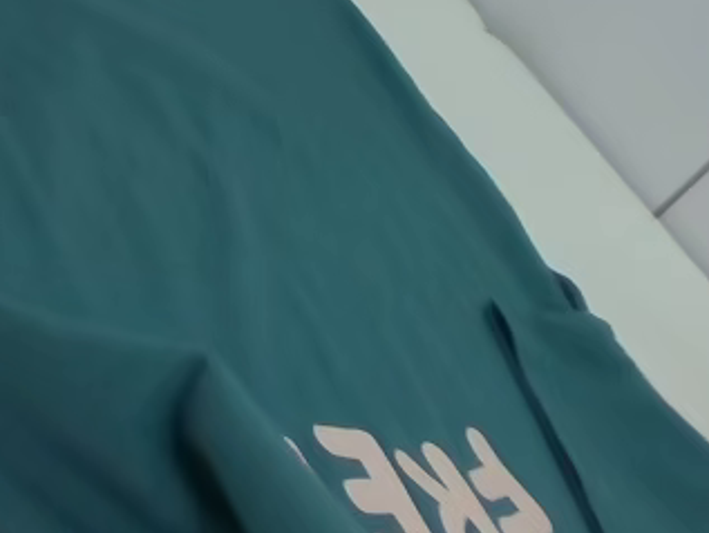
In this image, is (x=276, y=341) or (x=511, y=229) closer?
(x=276, y=341)

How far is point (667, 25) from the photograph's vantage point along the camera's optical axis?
95.4 centimetres

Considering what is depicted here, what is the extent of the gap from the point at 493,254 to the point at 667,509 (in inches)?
5.74

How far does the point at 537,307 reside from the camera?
2.047 feet

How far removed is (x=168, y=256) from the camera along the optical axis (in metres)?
0.430

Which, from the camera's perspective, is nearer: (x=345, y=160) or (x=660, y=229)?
(x=345, y=160)

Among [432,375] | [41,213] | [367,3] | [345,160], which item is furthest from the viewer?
[367,3]

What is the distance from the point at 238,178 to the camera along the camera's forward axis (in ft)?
1.658

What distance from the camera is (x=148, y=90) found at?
505 mm

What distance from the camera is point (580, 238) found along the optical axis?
777 mm

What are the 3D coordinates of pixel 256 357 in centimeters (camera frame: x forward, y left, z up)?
(42.6, 3.1, -2.8)

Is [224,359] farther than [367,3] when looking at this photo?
No

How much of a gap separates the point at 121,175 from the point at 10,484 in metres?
0.163

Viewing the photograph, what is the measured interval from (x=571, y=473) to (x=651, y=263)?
34.9 centimetres

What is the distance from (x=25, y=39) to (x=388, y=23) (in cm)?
37.9

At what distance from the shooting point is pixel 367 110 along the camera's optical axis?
662mm

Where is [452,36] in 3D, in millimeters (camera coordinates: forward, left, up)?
(904, -66, 153)

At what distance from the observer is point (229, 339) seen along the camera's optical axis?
42.2 cm

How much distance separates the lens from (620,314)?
0.724 m

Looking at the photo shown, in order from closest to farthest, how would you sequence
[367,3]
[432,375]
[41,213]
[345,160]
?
1. [41,213]
2. [432,375]
3. [345,160]
4. [367,3]

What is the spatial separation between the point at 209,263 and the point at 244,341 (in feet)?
0.108

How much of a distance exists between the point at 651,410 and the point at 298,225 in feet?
0.609

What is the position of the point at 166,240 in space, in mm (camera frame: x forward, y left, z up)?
(435, 60, 8)
